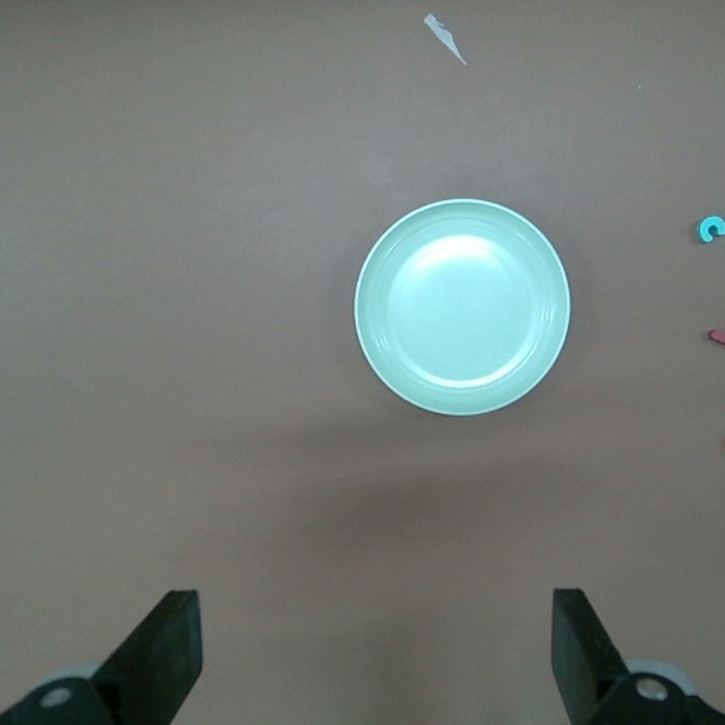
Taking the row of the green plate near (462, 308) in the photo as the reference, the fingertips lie below it.
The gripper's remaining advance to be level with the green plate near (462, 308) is 41.3 centimeters.
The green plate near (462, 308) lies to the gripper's right.
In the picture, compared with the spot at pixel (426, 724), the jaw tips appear higher.
